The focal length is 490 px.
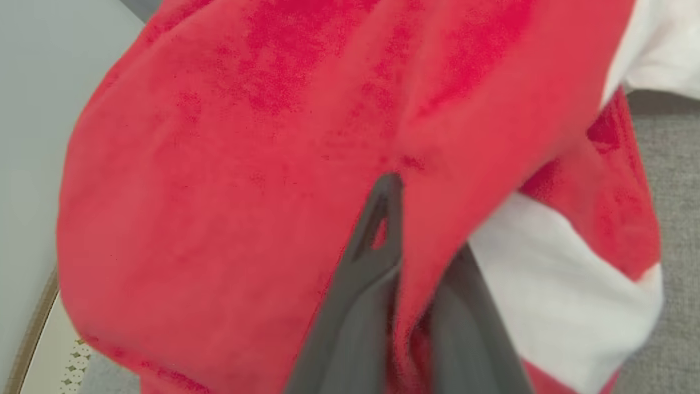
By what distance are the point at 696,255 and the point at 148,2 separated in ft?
1.881

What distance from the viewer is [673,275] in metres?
0.110

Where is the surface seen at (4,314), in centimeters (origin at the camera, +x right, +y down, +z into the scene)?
(-28.7, 9.7, 42.8)

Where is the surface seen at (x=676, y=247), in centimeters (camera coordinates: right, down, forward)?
(7.9, 1.2, 11.1)

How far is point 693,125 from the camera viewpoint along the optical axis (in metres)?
0.119

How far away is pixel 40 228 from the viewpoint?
45.5cm

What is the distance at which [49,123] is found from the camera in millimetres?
462

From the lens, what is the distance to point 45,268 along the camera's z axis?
45.9 centimetres

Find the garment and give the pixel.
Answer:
[314,69]

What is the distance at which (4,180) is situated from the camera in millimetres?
428

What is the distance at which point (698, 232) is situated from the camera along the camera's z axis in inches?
4.34

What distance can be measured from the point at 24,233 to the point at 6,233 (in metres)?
0.015

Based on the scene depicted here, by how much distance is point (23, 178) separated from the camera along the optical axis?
442mm
